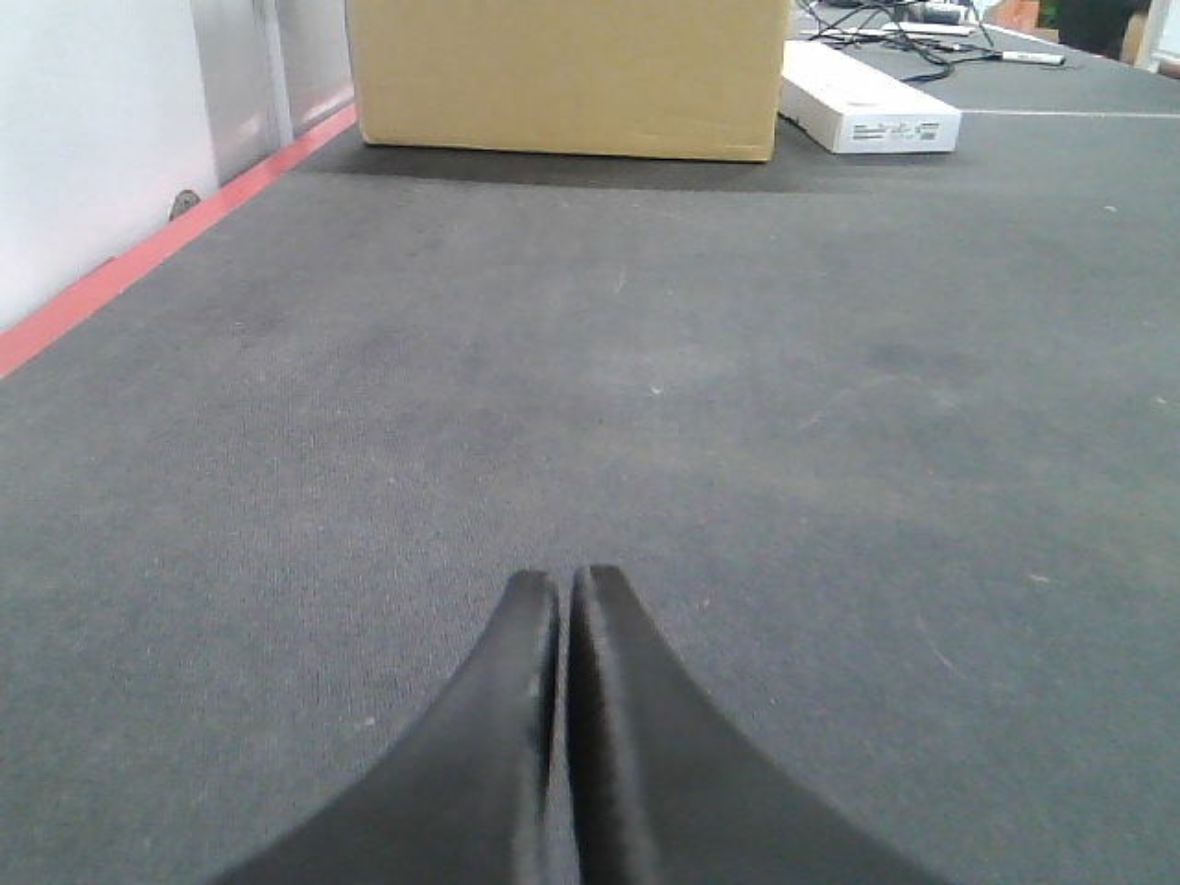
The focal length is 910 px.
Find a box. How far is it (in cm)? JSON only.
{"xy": [637, 78], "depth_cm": 96.3}
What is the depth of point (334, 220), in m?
0.801
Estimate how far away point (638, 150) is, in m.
0.997
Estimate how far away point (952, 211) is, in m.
0.847
